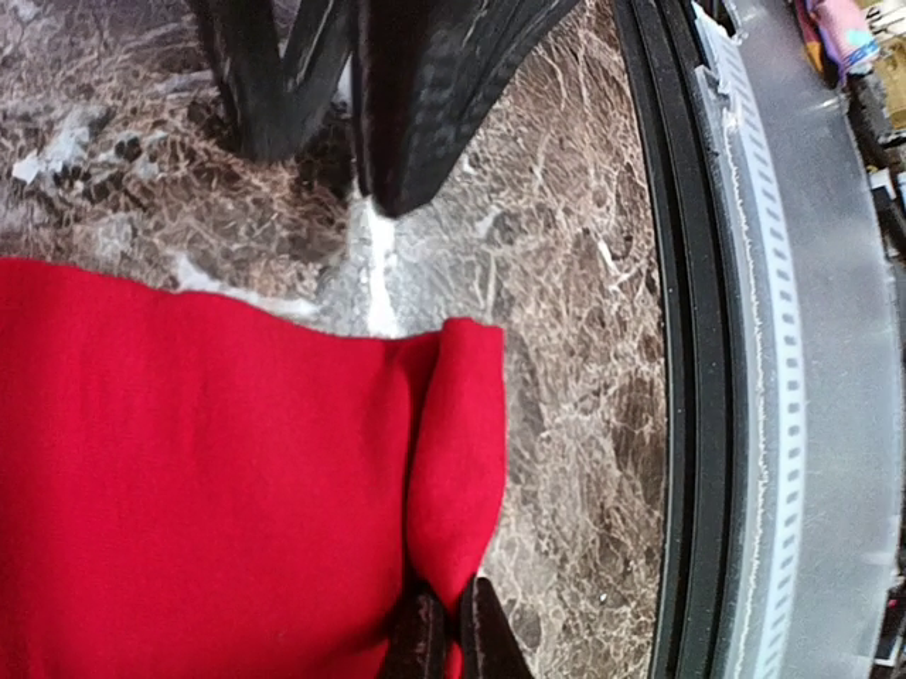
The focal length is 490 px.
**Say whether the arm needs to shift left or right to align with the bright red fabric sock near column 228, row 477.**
left

